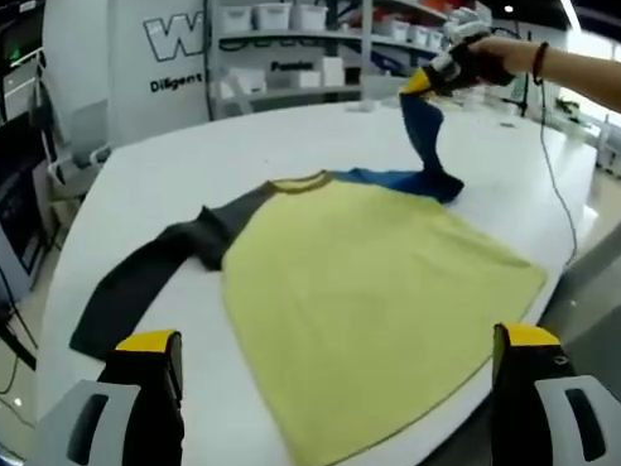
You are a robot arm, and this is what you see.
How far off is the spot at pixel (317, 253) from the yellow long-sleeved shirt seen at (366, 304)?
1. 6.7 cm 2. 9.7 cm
2
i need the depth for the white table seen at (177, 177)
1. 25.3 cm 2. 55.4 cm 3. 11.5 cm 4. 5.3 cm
2
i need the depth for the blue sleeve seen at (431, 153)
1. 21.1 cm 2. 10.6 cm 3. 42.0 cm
3
